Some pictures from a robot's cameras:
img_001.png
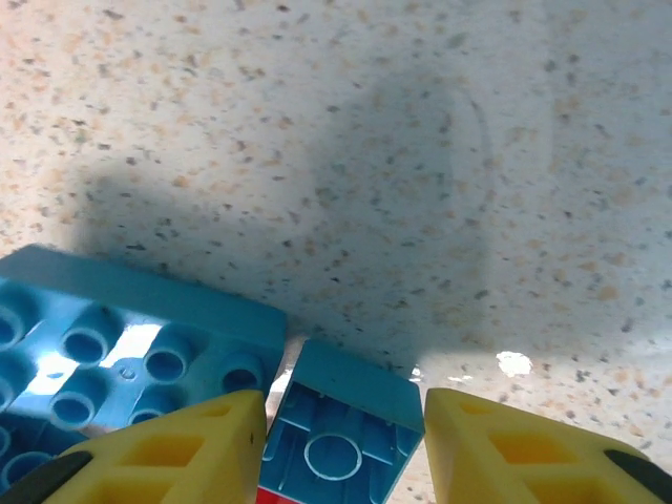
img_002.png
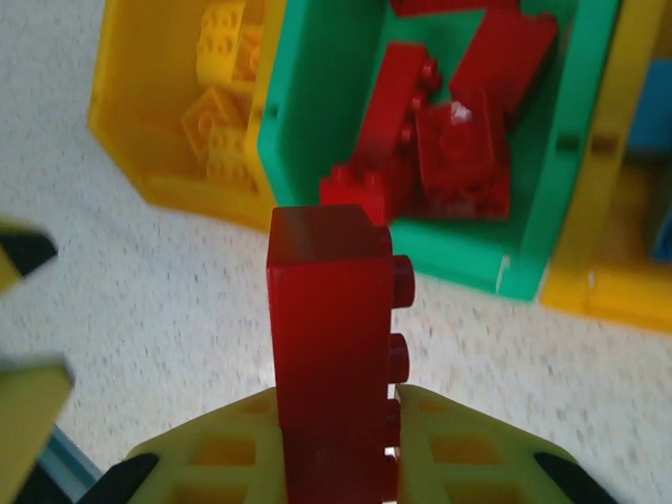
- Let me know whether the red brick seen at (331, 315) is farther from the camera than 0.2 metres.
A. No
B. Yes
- A. No
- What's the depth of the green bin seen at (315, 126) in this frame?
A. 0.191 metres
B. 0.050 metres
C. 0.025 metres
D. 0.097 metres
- A. 0.191 metres
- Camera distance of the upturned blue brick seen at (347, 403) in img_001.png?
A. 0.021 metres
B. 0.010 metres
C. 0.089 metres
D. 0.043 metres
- C. 0.089 metres
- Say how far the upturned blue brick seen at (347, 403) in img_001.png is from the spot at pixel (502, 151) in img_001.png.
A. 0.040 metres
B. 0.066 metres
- B. 0.066 metres
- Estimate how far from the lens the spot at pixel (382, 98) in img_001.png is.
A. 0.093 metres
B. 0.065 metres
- A. 0.093 metres
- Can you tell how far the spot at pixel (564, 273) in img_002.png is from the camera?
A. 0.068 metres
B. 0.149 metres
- B. 0.149 metres
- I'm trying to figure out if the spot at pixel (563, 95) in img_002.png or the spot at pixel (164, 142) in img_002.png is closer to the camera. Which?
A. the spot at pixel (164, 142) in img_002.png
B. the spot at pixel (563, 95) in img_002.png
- B. the spot at pixel (563, 95) in img_002.png
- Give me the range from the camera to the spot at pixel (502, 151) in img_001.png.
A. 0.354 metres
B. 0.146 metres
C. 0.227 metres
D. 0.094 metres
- D. 0.094 metres
